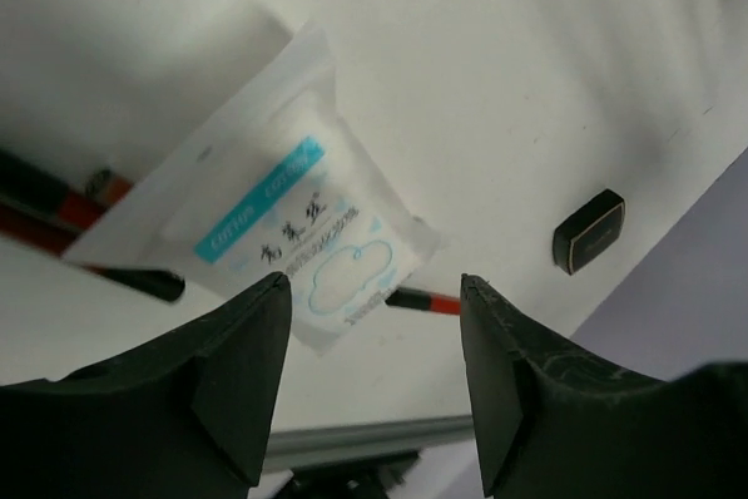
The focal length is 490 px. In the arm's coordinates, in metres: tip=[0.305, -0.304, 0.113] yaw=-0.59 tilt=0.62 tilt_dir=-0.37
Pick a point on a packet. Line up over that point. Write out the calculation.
Packet: at (271, 187)
Going straight down, the gripper lands at: (284, 181)
Offset right in the picture ≈ -0.005 m
Offset up in the picture ≈ -0.001 m
Picture right, in the arm's axes = (cos(yaw), sin(yaw)) = (cos(-0.59), sin(-0.59)) = (0.831, -0.556)
Picture up, in the arm's axes = (-sin(yaw), cos(yaw)) = (0.556, 0.831)
Move = offset right * picture right + offset up * picture up = -0.005 * (0.831, -0.556) + (-0.001) * (0.556, 0.831) = (-0.005, 0.002) m
Goal = tip + move = (0.305, -0.304) + (-0.005, 0.002) = (0.300, -0.302) m
Length of the move = sqrt((-0.005)^2 + 0.002^2) = 0.005 m
Already lined up (within 0.02 m)? 0.005 < 0.02, so yes
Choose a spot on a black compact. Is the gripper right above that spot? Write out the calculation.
Black compact: at (592, 230)
Going straight down, the gripper lands at: (284, 181)
Offset right in the picture ≈ 0.258 m
Offset up in the picture ≈ -0.169 m
Picture right, in the arm's axes = (cos(yaw), sin(yaw)) = (cos(-0.59), sin(-0.59)) = (0.831, -0.556)
Picture up, in the arm's axes = (-sin(yaw), cos(yaw)) = (0.556, 0.831)
Move = offset right * picture right + offset up * picture up = 0.258 * (0.831, -0.556) + (-0.169) * (0.556, 0.831) = (0.120, -0.284) m
Goal = tip + move = (0.305, -0.304) + (0.120, -0.284) = (0.425, -0.588) m
Length of the move = sqrt(0.120^2 + (-0.284)^2) = 0.308 m
Lined up (within 0.02 m)? 0.308 >= 0.02, so no
